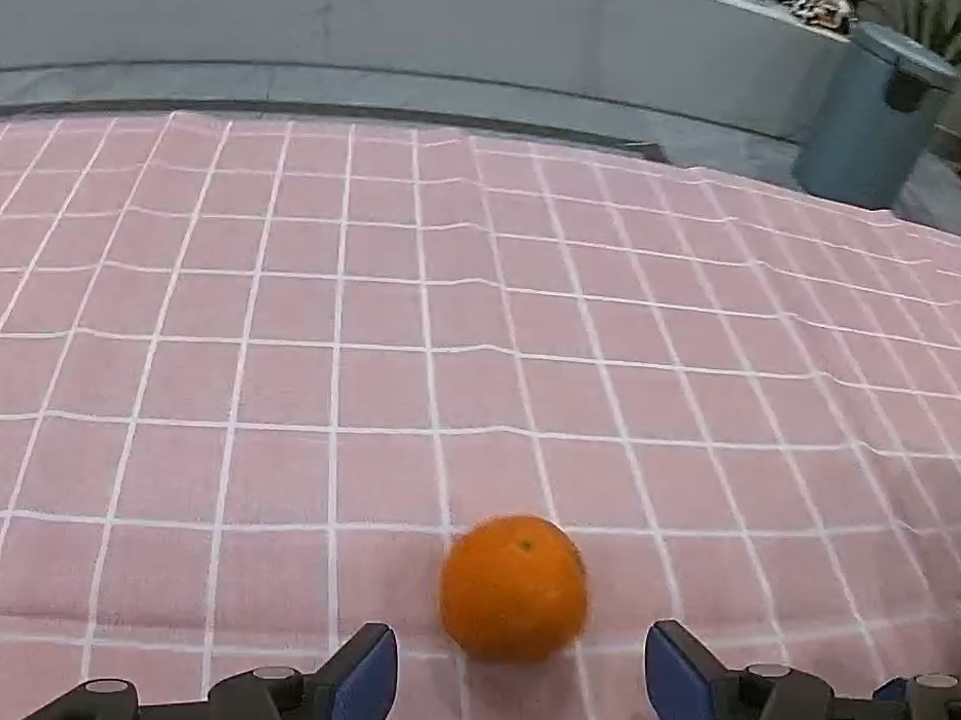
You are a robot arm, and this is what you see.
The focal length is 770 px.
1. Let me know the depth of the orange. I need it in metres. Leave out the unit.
0.217
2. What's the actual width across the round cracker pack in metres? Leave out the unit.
Can't see any round cracker pack
